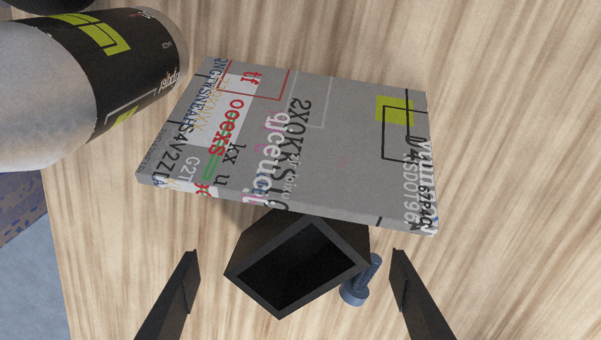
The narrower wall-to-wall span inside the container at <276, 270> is 1.7 in.
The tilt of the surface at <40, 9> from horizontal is 63°.
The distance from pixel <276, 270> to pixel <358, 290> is 2.6 in.
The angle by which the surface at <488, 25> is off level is 0°.
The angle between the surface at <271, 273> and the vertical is 0°.
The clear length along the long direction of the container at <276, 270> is 2.8 in.
